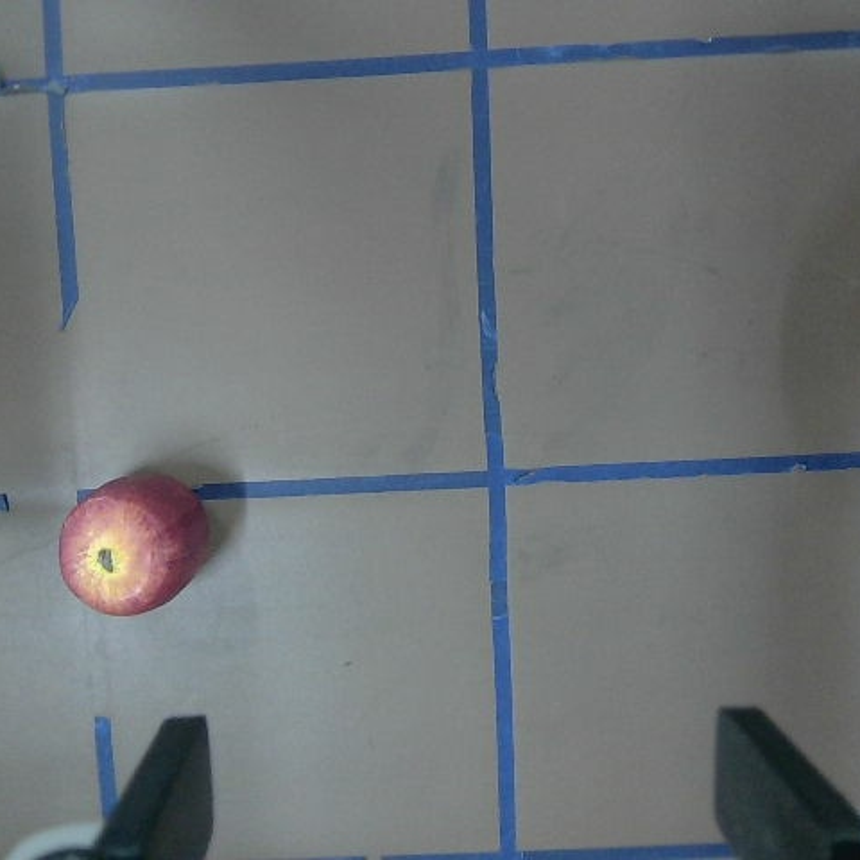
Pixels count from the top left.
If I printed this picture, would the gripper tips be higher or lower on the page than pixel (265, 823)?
higher

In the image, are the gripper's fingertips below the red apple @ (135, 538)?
yes

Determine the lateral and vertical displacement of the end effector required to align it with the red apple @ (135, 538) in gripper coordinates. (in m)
left by 0.148, down by 0.029

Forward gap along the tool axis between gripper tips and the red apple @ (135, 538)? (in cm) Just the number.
27.1

